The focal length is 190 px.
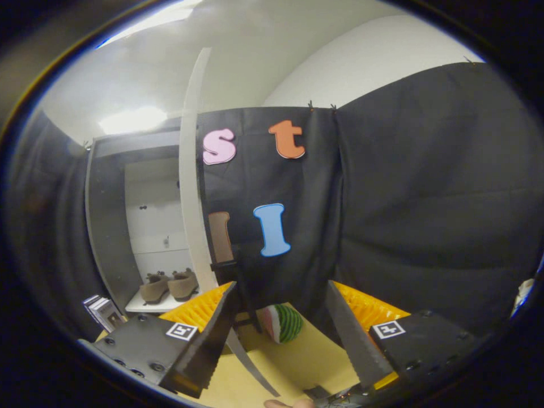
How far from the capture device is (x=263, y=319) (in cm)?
65.0

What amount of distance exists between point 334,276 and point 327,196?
1.806 feet

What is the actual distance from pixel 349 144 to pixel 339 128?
0.159 metres

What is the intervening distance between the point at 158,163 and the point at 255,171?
47.6 centimetres

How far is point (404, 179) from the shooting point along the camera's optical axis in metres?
0.648

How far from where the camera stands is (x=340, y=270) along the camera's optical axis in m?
0.976

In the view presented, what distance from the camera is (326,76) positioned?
1.088m

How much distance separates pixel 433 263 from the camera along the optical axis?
0.495 metres

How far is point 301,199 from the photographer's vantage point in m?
0.953

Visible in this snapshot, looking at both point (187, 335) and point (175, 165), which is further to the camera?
point (175, 165)

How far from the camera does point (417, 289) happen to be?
1.752 feet

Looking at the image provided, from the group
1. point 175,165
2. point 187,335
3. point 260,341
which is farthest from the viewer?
point 175,165

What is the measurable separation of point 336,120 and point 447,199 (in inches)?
33.18

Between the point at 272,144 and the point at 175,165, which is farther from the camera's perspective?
the point at 272,144

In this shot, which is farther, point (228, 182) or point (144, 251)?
point (228, 182)

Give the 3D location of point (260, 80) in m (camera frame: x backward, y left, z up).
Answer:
(-1.683, 0.166, 1.626)

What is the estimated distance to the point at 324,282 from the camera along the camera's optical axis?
37.93 inches

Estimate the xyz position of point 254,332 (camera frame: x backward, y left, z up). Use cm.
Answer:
(-63.8, 9.7, -65.8)

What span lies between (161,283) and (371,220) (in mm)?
961

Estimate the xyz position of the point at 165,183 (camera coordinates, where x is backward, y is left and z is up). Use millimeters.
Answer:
(-705, 462, 106)

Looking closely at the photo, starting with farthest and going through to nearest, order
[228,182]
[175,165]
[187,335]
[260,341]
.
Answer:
[228,182] → [175,165] → [260,341] → [187,335]

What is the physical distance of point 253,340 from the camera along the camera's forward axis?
1.884ft

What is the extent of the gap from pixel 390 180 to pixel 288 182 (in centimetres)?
50.8
